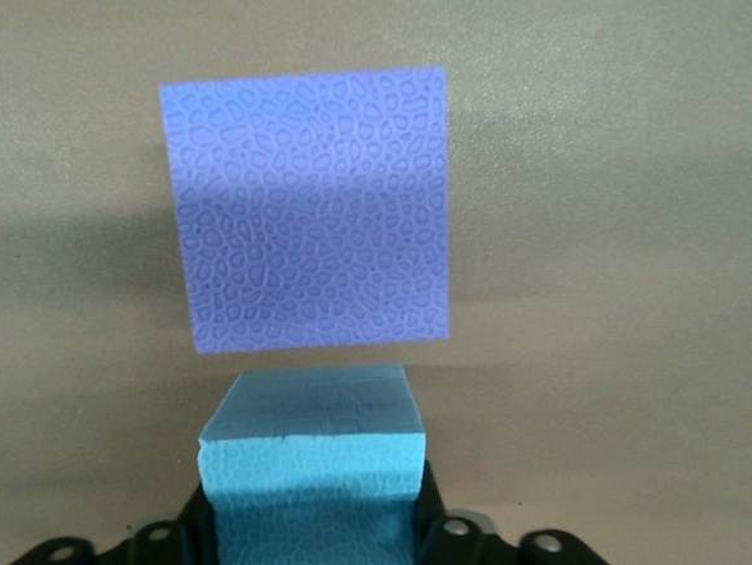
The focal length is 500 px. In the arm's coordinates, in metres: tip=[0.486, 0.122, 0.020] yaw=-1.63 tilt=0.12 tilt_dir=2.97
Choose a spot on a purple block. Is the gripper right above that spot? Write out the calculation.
Purple block: pixel (310, 212)
Going straight down, the gripper lands at: (321, 488)
Offset right in the image ≈ 0.003 m
Offset up in the image ≈ 0.091 m
Image right, in the arm's axes = (cos(yaw), sin(yaw)) = (cos(-1.63), sin(-1.63)) = (-0.059, -0.998)
Image up, in the arm's axes = (-sin(yaw), cos(yaw)) = (0.998, -0.059)
Move = offset right × image right + offset up × image up = 0.003 × (-0.059, -0.998) + 0.091 × (0.998, -0.059) = (0.091, -0.008) m
Target = tip + move = (0.486, 0.122) + (0.091, -0.008) = (0.577, 0.114) m
Distance to move = √(0.091² + (-0.008)²) = 0.091 m
Lined up (within 0.02 m)? 0.091 ≥ 0.02, so no
